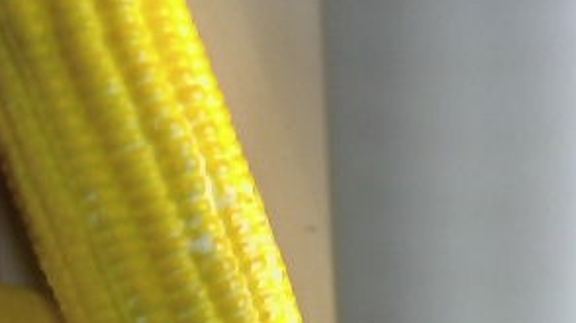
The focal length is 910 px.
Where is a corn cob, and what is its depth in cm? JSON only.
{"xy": [79, 46], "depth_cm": 17.6}
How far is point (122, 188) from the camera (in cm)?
17.9
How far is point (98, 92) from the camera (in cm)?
17.7
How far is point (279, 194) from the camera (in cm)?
23.0
